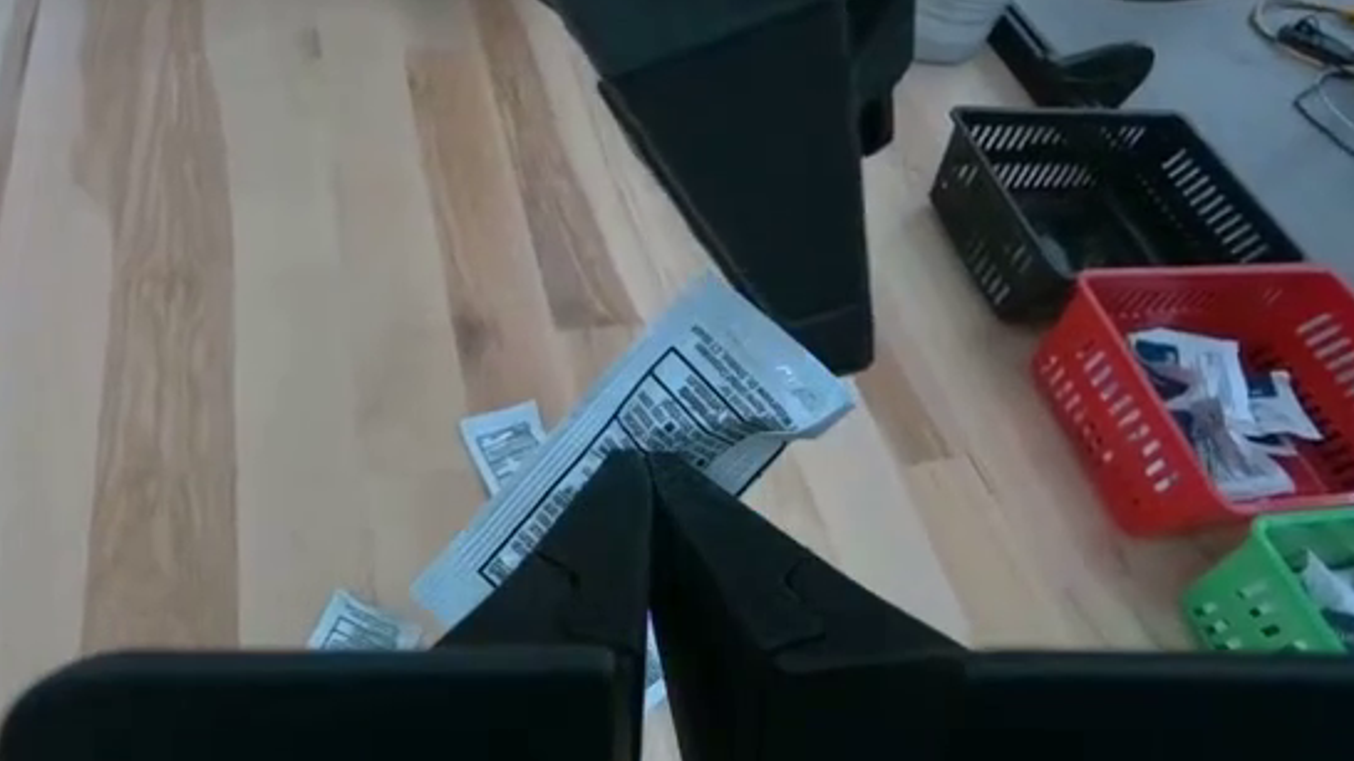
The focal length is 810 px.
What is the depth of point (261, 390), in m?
0.31
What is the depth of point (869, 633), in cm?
6.0
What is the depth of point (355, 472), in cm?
29.7
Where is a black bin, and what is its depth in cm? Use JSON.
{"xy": [1072, 189], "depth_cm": 46.7}
